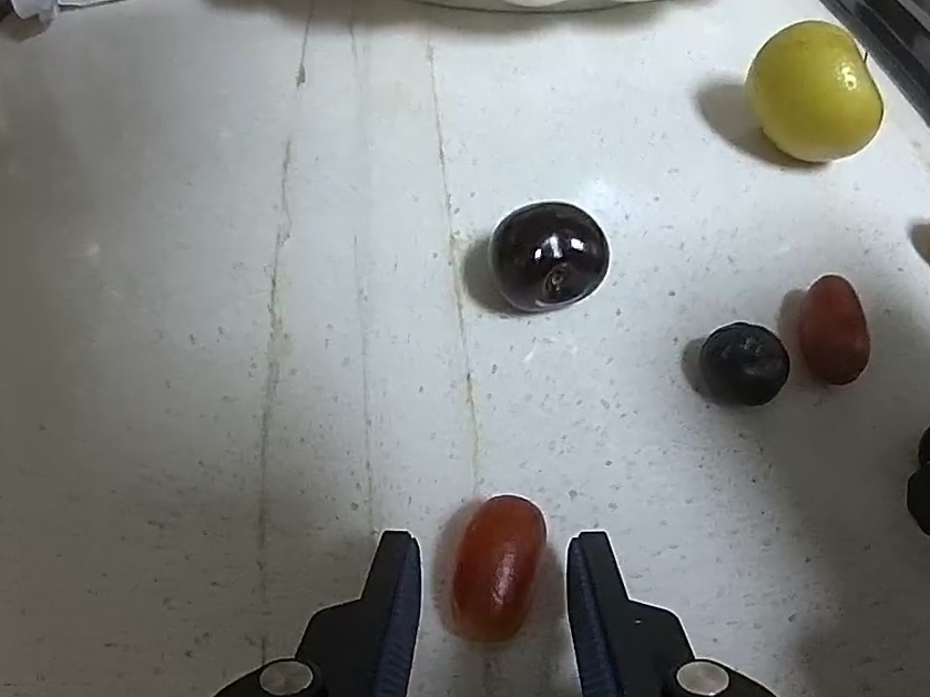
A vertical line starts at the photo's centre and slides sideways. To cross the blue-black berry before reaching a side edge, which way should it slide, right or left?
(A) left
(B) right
(B) right
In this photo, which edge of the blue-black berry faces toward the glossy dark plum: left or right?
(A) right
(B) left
(B) left
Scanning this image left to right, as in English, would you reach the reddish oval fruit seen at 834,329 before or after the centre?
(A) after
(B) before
(A) after
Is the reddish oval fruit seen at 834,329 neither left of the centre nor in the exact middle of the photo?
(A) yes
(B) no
(A) yes
